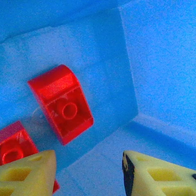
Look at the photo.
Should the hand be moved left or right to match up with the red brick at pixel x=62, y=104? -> Hmm, left.
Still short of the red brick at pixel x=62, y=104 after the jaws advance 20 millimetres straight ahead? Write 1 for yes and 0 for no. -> 1
